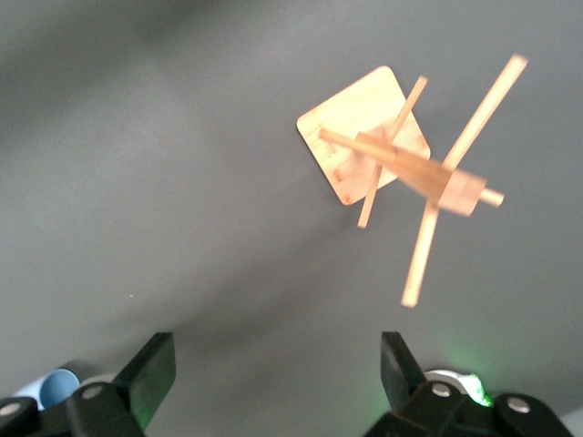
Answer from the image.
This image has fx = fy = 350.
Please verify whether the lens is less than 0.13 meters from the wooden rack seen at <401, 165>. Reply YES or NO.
NO
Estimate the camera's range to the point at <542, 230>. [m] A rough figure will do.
0.62 meters
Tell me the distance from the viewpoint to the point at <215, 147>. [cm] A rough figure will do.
56 centimeters
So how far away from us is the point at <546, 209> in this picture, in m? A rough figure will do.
0.61 meters
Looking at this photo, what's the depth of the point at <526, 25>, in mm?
517 millimeters
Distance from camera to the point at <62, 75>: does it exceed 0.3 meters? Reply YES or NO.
YES
